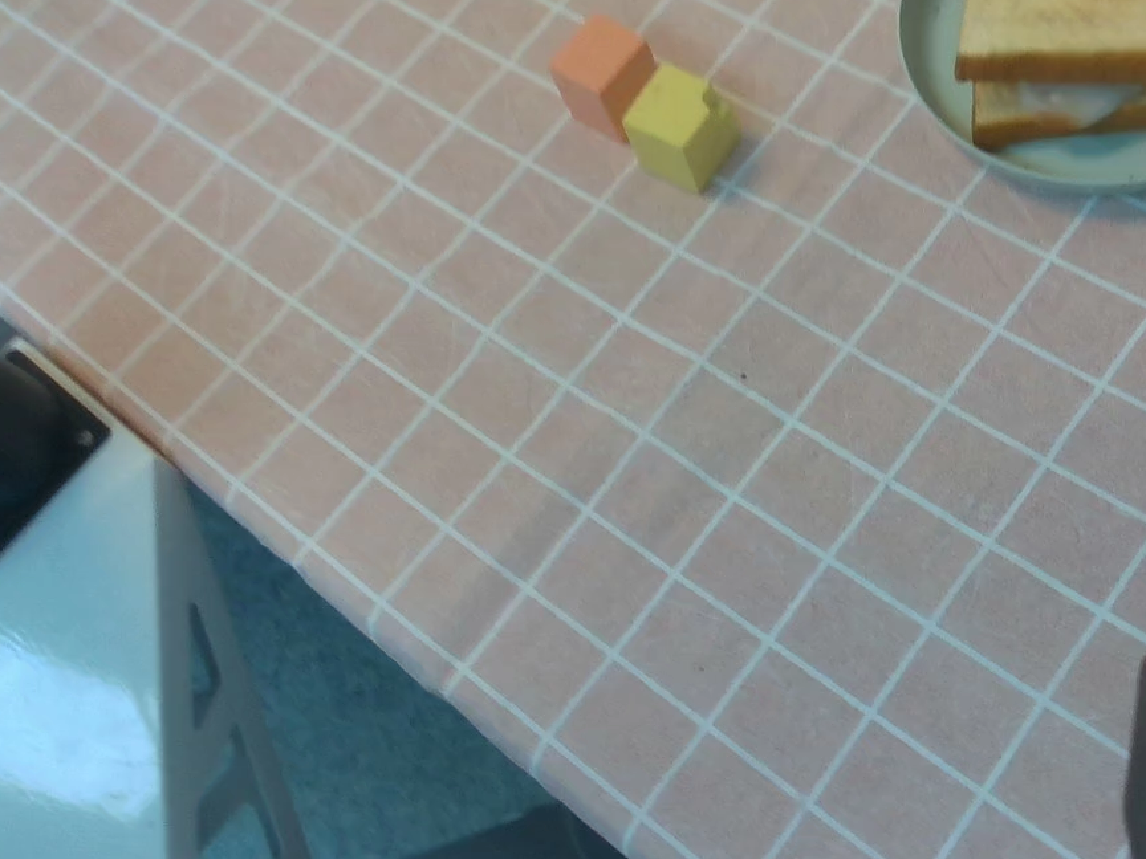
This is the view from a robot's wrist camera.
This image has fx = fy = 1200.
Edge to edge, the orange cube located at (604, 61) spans 4.1 centimetres.
